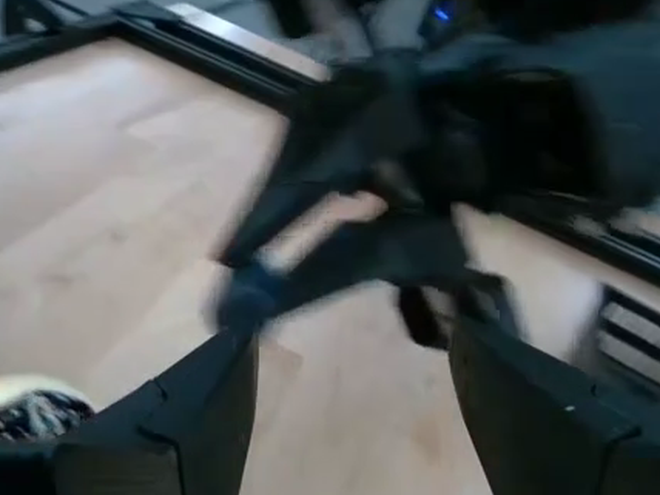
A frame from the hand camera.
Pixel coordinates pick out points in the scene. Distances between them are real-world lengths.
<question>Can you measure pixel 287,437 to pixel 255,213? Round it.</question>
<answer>I get 0.15 m.</answer>
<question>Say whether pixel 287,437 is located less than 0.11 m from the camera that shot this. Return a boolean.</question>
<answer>False</answer>
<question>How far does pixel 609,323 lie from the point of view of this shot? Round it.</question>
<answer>The camera is 0.38 m from pixel 609,323.</answer>
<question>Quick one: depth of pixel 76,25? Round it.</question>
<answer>Maybe 0.49 m.</answer>
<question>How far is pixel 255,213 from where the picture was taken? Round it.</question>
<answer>It's roughly 0.16 m from the lens.</answer>
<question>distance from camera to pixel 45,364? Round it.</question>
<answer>Maybe 0.25 m.</answer>
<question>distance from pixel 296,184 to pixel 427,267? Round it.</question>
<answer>Best guess: 0.06 m.</answer>
